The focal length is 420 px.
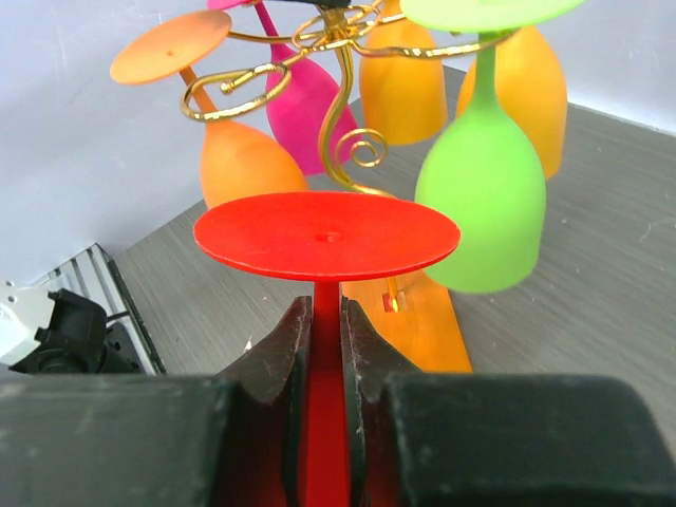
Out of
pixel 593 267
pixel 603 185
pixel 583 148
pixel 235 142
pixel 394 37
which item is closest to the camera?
pixel 235 142

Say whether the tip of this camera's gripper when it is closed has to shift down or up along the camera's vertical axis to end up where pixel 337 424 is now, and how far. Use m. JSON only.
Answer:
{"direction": "down", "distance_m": 0.026}

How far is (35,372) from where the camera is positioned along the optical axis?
39.1cm

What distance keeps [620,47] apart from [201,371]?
0.70 m

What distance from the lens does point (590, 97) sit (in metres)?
0.63

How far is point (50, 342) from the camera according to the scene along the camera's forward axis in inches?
15.04

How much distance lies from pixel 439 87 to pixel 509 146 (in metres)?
0.18

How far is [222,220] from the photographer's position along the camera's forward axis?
0.407 ft

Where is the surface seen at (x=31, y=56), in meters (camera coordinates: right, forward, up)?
(-0.398, 0.543, 0.267)

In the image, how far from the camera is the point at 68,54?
562 mm

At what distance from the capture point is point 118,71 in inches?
9.00

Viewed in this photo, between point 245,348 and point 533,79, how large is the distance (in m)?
0.41

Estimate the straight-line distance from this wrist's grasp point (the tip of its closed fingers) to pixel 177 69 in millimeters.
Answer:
153

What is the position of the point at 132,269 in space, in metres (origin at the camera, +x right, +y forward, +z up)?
(-0.317, 0.655, -0.018)

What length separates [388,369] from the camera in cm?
8.3

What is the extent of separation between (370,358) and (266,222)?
56 mm

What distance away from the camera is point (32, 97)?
1.857 ft

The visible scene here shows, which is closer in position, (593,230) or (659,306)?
(659,306)

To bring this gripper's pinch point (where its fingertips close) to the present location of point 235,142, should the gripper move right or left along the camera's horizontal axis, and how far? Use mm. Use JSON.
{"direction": "left", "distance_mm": 67}

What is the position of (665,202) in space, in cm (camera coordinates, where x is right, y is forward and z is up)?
(39.6, 48.7, 6.7)

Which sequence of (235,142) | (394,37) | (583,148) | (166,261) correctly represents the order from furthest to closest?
1. (166,261)
2. (583,148)
3. (394,37)
4. (235,142)

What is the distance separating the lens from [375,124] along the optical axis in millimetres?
394

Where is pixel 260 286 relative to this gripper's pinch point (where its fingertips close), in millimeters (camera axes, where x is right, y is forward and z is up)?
(-96, 415, -21)

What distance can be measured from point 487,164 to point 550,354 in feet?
0.90

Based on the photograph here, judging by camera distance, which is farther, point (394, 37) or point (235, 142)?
point (394, 37)

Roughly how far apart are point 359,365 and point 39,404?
61 mm
